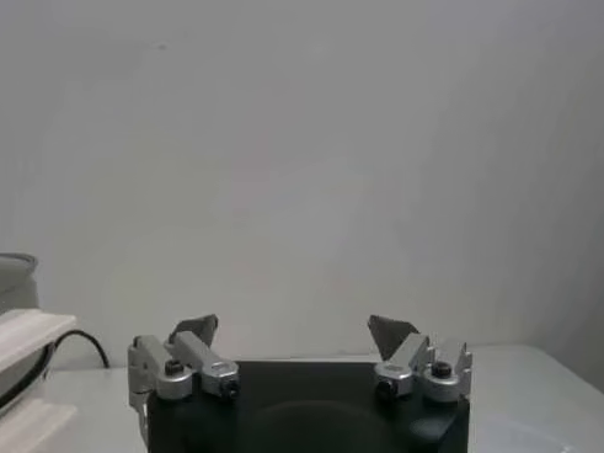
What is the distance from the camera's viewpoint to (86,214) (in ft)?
1.900

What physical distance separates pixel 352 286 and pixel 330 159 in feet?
0.607

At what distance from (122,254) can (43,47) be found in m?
0.317

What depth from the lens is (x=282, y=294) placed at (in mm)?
593

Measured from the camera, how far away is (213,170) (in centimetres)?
56.8

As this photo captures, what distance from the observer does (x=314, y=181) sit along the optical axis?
572mm

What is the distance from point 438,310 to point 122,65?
1.880 ft

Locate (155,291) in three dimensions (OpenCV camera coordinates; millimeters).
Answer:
(-221, 97, 591)

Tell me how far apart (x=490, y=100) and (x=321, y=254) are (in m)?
0.309

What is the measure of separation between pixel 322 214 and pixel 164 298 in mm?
268

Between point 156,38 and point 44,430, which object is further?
point 156,38

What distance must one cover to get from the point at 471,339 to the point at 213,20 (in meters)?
0.582

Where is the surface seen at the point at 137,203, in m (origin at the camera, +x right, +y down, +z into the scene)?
(-0.242, -0.033, 0.575)

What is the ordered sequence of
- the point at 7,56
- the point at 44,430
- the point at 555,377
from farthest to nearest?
the point at 7,56
the point at 555,377
the point at 44,430

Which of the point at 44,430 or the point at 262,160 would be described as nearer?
the point at 44,430

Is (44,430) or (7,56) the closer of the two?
(44,430)

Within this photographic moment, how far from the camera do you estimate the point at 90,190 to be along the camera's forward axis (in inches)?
22.61

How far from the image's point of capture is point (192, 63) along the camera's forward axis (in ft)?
1.807

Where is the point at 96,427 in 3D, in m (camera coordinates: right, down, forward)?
(-0.242, 0.236, 0.454)

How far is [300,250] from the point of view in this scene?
0.584 m

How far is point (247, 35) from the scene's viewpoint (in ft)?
1.791

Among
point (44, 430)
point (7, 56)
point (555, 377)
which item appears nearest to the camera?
point (44, 430)

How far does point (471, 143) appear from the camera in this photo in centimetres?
56.6
